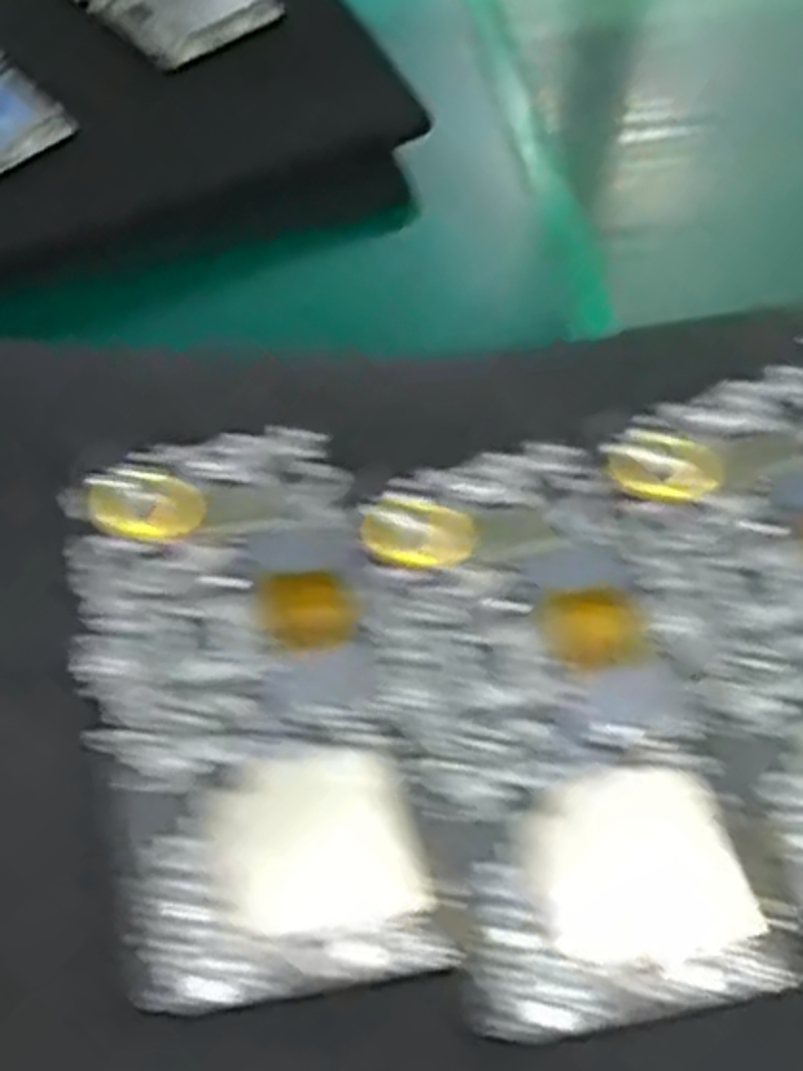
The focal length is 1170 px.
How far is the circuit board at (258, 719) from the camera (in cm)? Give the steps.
Edges: (202, 440), (299, 995)
Physical size ≈ 14.4 cm
Size in pixels = √((299 - 202)² + (995 - 440)²) = 563 px
Distance = focal length · physical size / size in pixels = 1170 · 14.4 / 563 = 29.9 cm
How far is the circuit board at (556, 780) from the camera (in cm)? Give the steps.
Edges: (496, 453), (648, 1020)
Physical size ≈ 15.1 cm
Size in pixels = √((648 - 496)² + (1020 - 453)²) = 587 px
Distance = focal length · physical size / size in pixels = 1170 · 15.1 / 587 = 30.1 cm
